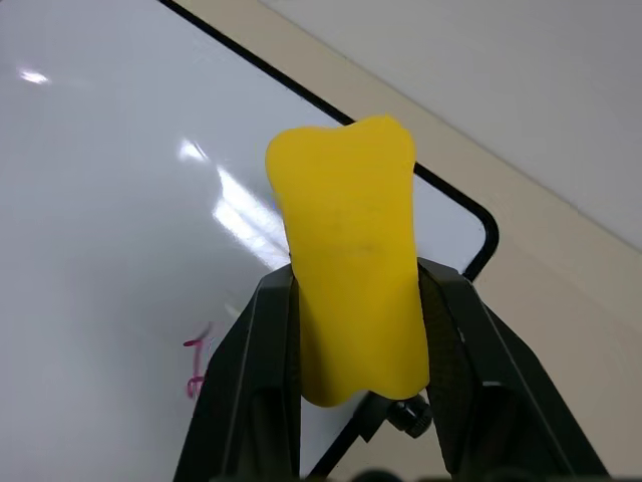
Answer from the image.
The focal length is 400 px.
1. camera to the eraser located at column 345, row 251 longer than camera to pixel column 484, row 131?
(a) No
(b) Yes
a
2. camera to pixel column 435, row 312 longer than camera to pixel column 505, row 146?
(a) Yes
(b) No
b
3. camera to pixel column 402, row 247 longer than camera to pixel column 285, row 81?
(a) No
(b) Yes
a
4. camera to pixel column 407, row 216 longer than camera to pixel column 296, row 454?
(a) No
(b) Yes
b
